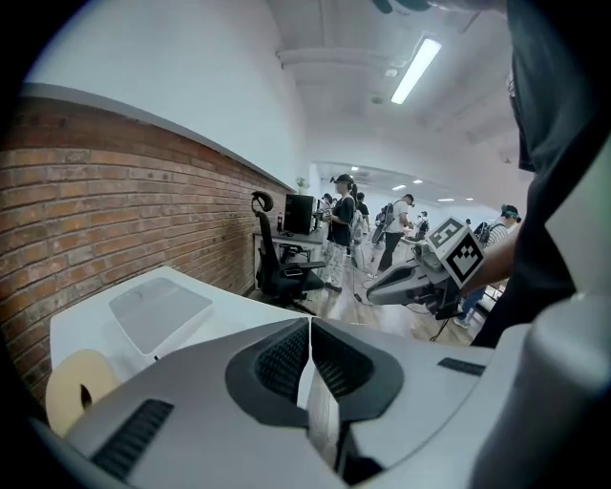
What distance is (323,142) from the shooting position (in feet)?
8.517

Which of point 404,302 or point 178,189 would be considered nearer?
point 404,302

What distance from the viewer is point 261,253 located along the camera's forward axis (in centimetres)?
121.0

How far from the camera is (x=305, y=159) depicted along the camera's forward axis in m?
2.762

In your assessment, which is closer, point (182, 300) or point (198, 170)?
point (182, 300)

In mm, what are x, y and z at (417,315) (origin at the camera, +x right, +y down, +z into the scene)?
(1421, 902, 1472)

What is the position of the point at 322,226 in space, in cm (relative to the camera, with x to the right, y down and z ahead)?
(26.3, -31.4, 240.9)

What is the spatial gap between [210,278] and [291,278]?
704 millimetres

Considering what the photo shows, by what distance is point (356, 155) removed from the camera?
8.388 ft

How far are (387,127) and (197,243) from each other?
3.711 meters

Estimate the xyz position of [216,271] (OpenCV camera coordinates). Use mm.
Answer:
(-739, 216, 1061)

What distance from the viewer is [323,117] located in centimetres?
242.6

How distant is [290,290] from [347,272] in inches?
69.11

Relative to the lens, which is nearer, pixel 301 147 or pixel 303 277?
pixel 303 277

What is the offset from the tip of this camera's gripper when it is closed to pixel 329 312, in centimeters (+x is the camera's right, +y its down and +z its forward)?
(25.8, 72.1, 144.7)

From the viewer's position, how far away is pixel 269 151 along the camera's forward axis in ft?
4.509

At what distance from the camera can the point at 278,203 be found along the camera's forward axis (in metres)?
2.311

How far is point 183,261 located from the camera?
734mm

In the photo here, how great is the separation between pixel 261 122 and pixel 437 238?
1.580m

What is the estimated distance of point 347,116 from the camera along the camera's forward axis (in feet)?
7.634

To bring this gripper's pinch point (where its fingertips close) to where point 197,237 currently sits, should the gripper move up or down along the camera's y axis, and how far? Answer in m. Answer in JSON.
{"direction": "up", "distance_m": 0.107}

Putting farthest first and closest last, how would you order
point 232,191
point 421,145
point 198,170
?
point 421,145 → point 232,191 → point 198,170

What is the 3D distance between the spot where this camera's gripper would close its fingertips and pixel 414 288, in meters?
0.175

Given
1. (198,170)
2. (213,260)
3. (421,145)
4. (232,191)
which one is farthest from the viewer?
(421,145)

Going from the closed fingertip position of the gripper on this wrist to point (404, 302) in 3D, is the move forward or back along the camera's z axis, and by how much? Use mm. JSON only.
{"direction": "forward", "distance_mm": 95}

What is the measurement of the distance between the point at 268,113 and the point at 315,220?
1.496 metres

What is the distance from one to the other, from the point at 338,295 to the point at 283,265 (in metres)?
0.929
